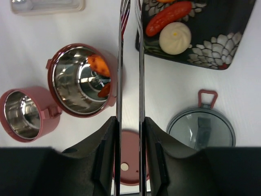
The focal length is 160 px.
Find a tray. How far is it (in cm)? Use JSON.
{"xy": [212, 45], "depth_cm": 30.6}
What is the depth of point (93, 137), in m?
0.094
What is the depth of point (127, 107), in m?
0.391
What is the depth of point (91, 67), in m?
0.373
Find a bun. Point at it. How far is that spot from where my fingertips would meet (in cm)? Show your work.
Where the fingertips would meet: at (130, 120), depth ≈ 14.9 cm
Bun: at (174, 38), depth ≈ 28.9 cm
Ahead = object depth - fingertip depth = 28.9 - 14.9 = 14.0 cm
Right of the fingertips ≈ 7.9 cm
Down from the fingertips ≈ -13.1 cm
Distance = √(ahead² + right² + down²) = √(14.0² + 7.9² + (-13.1)²) = 20.7 cm
